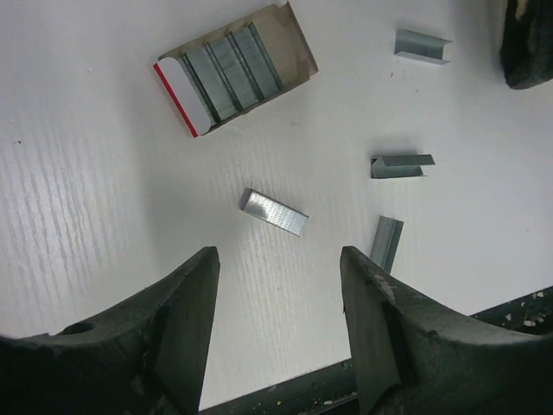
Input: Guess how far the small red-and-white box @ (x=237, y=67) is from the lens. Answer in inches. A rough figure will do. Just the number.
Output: 7
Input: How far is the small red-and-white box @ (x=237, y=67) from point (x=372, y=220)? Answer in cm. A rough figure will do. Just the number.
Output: 12
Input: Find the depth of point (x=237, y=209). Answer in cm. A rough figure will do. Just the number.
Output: 20
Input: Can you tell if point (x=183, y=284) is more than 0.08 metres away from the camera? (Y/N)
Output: Y.
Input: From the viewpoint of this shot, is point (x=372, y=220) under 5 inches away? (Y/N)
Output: N.
